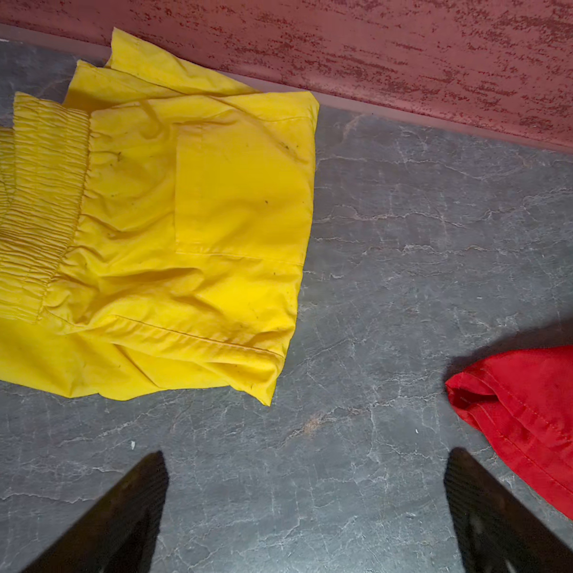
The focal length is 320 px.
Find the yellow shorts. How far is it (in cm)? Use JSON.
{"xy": [129, 291], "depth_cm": 27.0}
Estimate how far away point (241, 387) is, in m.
0.27
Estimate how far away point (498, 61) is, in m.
0.37
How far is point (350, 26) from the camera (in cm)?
34.5
